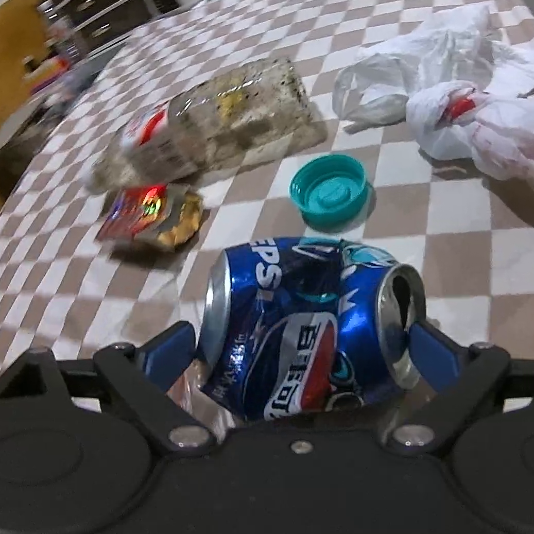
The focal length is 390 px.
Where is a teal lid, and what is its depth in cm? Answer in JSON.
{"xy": [329, 191], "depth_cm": 24.8}
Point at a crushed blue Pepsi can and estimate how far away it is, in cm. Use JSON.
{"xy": [306, 321], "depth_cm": 11.9}
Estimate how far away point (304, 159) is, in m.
0.29
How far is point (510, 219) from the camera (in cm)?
19.8
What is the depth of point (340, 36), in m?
0.40
